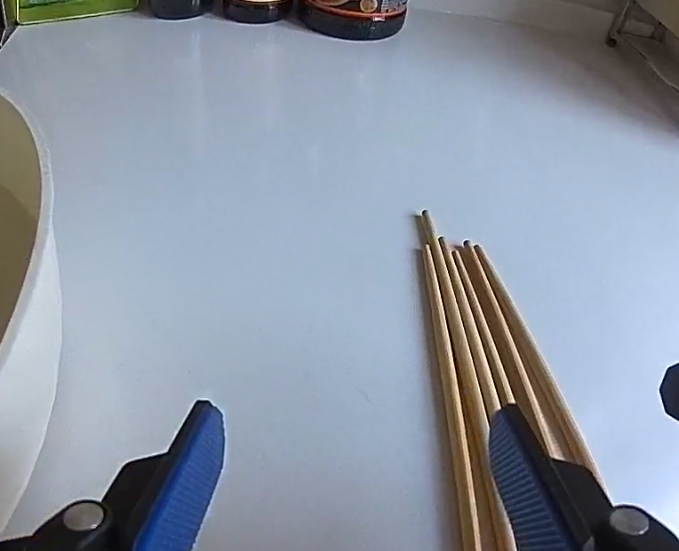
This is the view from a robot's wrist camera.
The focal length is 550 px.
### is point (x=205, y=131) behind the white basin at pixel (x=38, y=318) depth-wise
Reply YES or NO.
YES

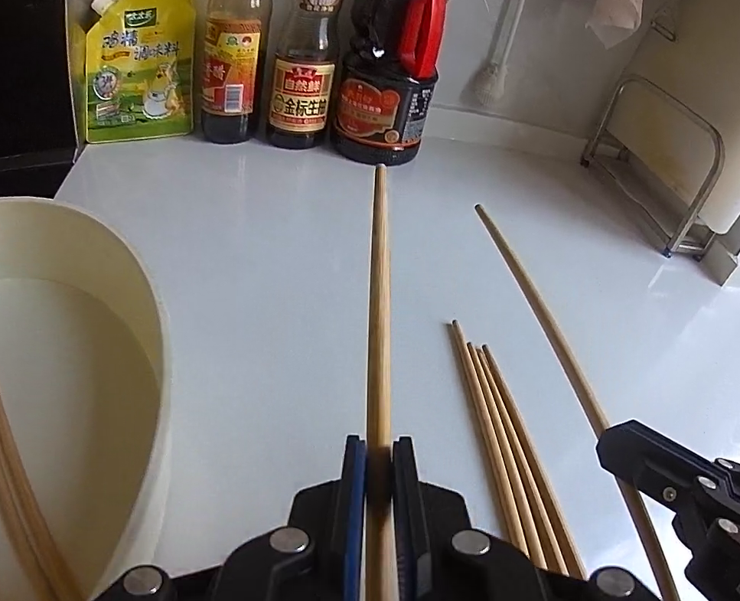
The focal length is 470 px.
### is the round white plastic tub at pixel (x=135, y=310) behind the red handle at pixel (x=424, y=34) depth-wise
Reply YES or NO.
NO

